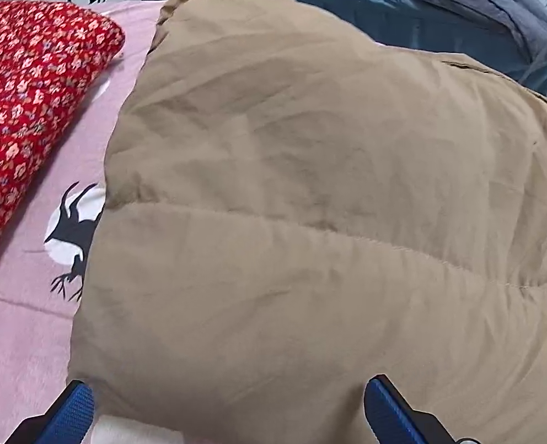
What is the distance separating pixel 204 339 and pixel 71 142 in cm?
27.7

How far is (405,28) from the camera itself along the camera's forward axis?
0.799m

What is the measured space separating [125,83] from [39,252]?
0.207 meters

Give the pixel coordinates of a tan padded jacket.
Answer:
(341,221)

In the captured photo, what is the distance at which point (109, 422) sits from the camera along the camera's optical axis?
0.181 m

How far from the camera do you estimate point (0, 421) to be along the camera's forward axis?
0.171 m

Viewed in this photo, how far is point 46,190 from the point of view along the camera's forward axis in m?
0.268

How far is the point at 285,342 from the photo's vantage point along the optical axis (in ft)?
0.406

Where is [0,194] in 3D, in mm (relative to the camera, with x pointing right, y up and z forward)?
(-222, 34, 214)

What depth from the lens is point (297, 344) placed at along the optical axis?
0.124 meters

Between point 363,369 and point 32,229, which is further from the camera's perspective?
point 32,229

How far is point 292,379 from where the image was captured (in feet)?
0.393

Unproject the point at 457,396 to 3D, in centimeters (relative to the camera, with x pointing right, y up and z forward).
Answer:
(8.5, -7.2, 12.0)

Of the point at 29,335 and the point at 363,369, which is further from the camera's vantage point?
the point at 29,335

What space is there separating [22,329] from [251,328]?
22.0 cm

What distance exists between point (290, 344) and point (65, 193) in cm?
25.6

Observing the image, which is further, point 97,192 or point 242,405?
point 97,192

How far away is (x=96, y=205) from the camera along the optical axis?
0.875 feet
